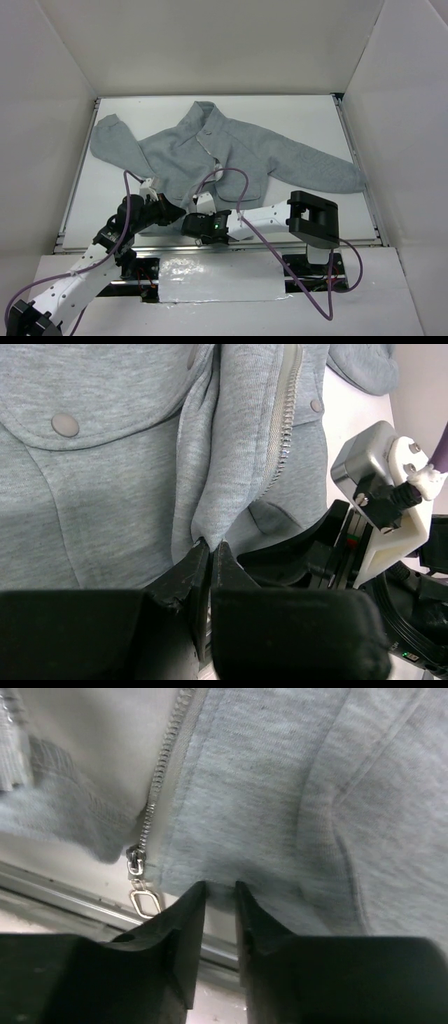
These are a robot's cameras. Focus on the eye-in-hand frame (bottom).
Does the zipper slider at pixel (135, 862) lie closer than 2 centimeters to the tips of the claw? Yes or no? No.
